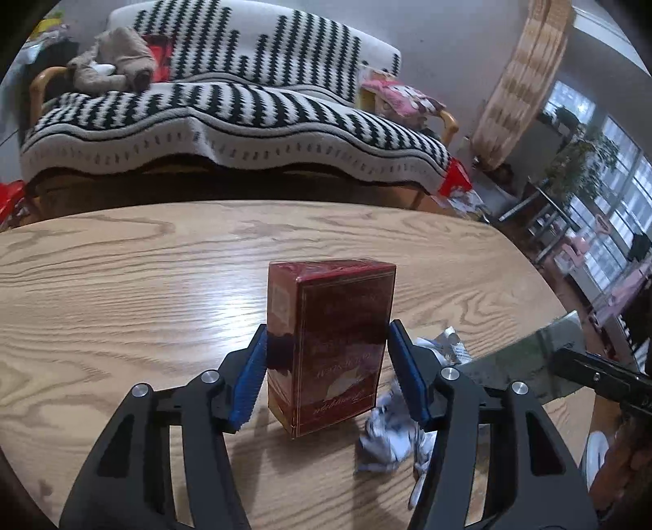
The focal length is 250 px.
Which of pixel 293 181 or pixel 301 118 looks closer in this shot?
pixel 301 118

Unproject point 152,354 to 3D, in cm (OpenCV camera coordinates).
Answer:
(-11.8, 6.1, 13.1)

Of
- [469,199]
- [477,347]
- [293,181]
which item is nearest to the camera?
[477,347]

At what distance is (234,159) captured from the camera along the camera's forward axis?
610 millimetres

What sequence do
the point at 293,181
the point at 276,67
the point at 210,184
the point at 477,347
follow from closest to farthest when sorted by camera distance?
the point at 477,347
the point at 210,184
the point at 293,181
the point at 276,67

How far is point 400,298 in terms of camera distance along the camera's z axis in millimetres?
247

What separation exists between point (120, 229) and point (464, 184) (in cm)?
240.6

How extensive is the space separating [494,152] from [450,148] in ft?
1.58

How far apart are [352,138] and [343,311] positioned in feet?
2.46

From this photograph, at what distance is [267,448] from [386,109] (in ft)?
4.04

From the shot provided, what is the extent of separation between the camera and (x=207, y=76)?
28.95 inches

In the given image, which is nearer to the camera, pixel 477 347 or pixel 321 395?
pixel 321 395

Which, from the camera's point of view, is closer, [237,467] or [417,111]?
[237,467]

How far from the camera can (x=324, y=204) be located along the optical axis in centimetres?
32.6

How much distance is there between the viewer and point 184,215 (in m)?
0.23

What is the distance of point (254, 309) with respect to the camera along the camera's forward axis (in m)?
0.18

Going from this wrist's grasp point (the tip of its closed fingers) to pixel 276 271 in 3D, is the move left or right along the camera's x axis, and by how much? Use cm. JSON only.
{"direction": "left", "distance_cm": 1.9}

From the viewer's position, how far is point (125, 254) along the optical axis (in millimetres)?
173

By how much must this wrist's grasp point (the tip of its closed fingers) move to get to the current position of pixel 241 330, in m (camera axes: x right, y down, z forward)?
(-0.062, 0.013, 0.040)

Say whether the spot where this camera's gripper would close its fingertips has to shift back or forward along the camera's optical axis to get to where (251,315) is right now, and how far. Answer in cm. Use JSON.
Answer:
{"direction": "forward", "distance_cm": 5.1}

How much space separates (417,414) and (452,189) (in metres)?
2.36

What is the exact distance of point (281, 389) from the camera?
0.10m

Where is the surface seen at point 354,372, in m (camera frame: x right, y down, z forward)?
(0.013, 0.050, 0.107)

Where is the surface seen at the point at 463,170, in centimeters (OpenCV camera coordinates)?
(130.6, -89.8, 202.3)

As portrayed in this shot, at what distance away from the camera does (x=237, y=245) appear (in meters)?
0.23

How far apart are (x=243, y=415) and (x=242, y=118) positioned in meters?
0.68

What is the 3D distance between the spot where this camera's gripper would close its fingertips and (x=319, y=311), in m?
0.04
